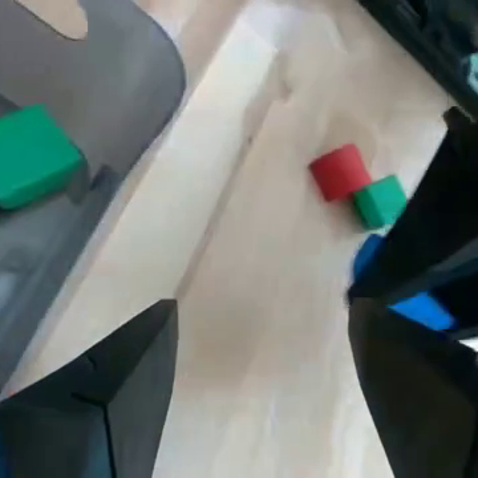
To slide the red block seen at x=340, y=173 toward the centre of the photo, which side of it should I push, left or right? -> right
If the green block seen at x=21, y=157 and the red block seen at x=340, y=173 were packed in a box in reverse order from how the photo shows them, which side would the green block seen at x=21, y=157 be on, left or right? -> right
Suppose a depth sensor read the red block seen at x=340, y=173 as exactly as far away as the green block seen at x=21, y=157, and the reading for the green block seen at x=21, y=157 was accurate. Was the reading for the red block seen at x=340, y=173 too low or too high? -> too low
